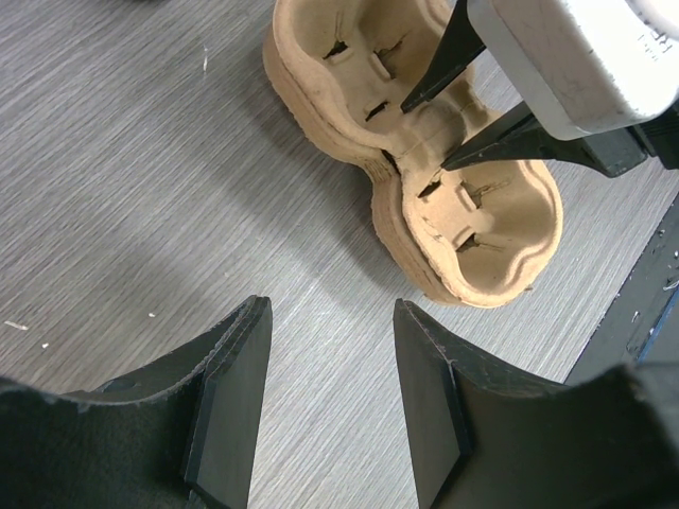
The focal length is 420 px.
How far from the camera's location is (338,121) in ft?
0.691

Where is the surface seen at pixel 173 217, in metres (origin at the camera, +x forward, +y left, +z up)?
(0.254, 0.102, 0.024)

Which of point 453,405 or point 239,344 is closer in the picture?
point 453,405

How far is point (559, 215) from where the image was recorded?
0.833 feet

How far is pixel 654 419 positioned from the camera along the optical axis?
33mm

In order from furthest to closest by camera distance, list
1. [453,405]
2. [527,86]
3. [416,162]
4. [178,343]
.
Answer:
[178,343], [416,162], [527,86], [453,405]

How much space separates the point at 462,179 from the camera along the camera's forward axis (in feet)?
0.917

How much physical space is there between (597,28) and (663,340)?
0.414m

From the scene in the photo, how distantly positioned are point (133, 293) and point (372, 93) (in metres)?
0.192

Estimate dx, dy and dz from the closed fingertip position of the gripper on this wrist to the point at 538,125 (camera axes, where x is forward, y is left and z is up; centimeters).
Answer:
(2.6, -8.7, 7.4)

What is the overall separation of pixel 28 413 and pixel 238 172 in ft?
0.801

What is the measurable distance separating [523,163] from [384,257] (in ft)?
0.361

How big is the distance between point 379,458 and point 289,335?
0.111 metres

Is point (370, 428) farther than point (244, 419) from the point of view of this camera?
Yes

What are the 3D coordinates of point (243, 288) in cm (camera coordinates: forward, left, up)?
(26.7, 6.2, -2.1)

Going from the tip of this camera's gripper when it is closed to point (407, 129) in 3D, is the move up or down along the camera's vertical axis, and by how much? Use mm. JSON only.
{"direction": "up", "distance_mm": 87}

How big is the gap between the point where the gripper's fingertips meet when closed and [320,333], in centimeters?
13.9

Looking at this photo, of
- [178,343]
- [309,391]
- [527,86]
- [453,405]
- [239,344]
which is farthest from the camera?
[309,391]

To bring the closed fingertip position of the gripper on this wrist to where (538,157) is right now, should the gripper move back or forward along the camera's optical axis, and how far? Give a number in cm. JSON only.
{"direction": "forward", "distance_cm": 3.8}

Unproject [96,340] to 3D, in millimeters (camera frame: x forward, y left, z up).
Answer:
(236, 140, -48)

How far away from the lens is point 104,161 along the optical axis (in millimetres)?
242

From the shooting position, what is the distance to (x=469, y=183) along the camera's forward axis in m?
0.279

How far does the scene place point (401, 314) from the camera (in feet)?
0.445

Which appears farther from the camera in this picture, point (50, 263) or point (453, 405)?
point (50, 263)

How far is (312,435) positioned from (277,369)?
0.052m

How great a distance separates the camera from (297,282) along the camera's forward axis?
279 millimetres

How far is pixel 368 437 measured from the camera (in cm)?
29.2
